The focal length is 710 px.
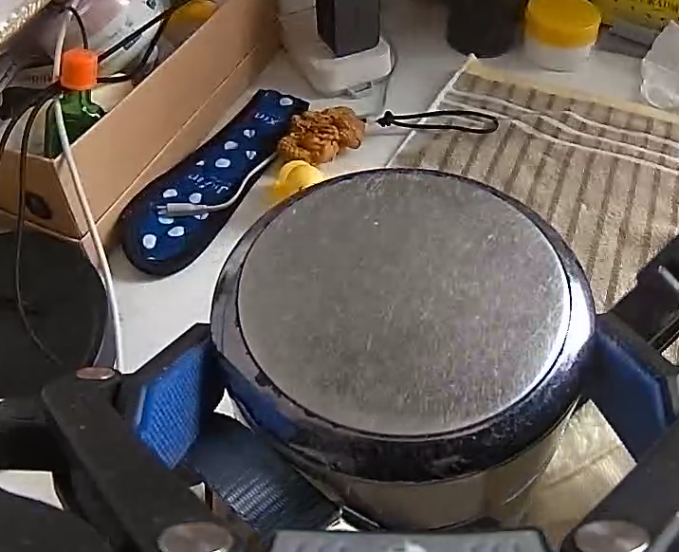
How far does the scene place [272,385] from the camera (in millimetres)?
120

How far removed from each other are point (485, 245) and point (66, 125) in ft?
1.145

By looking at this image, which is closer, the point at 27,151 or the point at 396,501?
the point at 396,501

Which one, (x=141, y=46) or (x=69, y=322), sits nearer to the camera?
(x=69, y=322)

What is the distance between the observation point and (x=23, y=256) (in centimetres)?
43.1

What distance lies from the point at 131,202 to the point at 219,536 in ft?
1.409

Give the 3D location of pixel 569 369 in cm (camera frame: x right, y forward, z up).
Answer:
(3.9, 11.9, -1.7)

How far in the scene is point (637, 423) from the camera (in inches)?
4.22

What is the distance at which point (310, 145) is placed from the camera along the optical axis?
0.501 meters

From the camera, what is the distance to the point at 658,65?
56.5 cm

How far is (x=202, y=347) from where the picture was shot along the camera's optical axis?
12.6 cm

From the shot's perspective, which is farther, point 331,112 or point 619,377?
point 331,112

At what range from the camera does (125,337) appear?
0.429 metres

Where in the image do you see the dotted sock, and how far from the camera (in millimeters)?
[211, 185], 495 millimeters

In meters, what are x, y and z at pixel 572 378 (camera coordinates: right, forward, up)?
(0.040, 0.119, -0.019)

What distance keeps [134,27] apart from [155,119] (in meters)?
0.073

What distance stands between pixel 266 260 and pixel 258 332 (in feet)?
0.055

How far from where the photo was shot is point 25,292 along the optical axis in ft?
1.356
